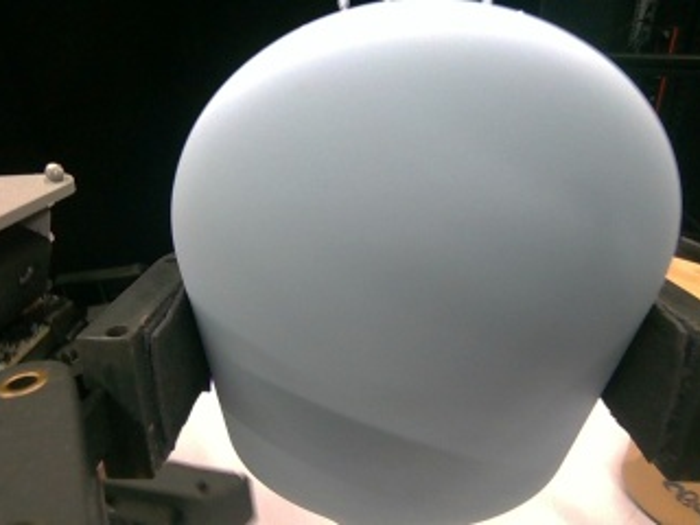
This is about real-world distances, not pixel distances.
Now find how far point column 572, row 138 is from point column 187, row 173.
0.054 metres
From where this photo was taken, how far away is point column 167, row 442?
0.076 metres
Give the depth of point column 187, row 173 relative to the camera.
0.072 metres
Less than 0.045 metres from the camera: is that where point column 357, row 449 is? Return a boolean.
False
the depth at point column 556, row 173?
0.061 metres
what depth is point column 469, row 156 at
0.061 metres
